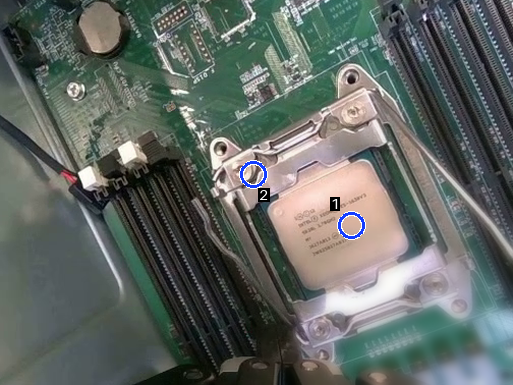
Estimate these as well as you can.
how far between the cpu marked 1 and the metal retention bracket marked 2 41 mm
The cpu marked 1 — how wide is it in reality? 43 mm
